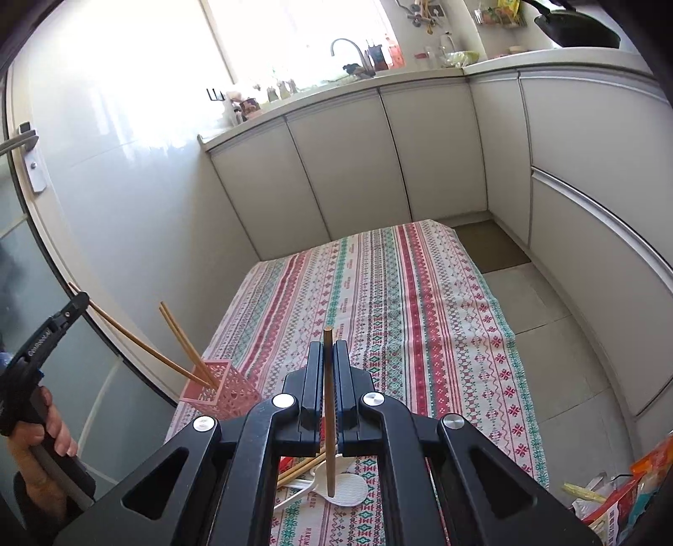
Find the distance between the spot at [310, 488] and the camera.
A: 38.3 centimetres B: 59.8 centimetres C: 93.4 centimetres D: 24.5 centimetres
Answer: D
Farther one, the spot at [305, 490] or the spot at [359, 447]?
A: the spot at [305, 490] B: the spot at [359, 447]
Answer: A
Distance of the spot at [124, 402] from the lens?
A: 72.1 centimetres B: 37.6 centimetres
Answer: B
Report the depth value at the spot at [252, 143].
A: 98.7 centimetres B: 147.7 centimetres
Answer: A
